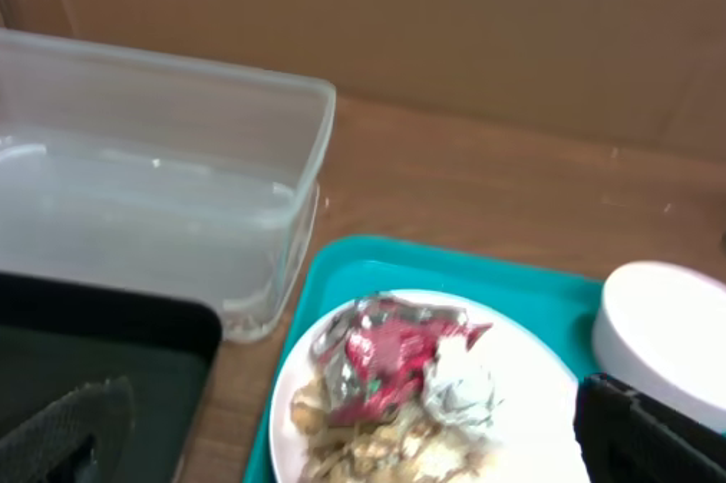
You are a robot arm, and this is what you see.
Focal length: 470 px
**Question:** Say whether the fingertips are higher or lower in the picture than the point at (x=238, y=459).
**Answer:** In the picture, the fingertips appear higher than the point at (x=238, y=459).

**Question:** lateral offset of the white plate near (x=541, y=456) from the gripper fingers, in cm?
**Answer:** Should be 10.6 cm right.

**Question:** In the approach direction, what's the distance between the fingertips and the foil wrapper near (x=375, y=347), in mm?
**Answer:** 103 mm more.

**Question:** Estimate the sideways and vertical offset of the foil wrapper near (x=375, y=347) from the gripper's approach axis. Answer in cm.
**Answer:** Go 1.0 cm right and 7.7 cm down.

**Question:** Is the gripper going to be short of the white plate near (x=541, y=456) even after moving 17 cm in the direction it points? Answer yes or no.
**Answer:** no

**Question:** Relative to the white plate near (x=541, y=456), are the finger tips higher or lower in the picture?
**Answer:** In the picture, the finger tips appear higher than the white plate near (x=541, y=456).

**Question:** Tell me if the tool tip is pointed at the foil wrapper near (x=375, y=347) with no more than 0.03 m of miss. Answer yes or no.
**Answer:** no

